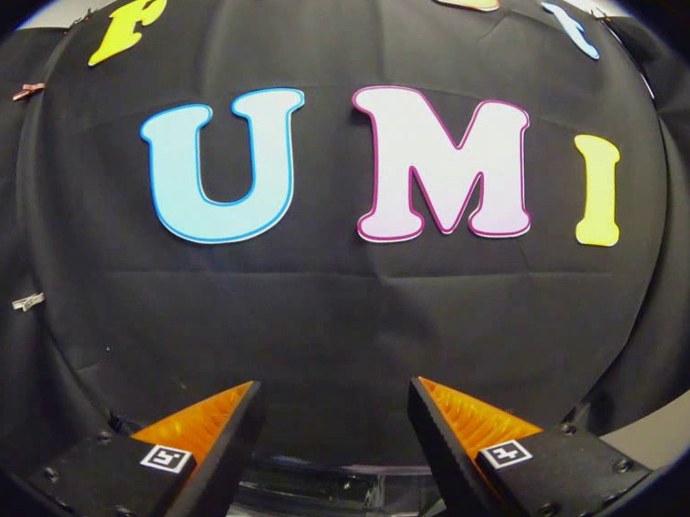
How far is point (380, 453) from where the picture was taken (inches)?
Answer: 25.3in
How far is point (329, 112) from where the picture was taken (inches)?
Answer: 18.2in
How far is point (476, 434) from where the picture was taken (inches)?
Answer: 3.3in
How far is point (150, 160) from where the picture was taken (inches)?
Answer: 18.3in
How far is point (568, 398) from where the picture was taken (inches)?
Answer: 24.9in
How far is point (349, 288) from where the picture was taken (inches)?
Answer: 21.2in
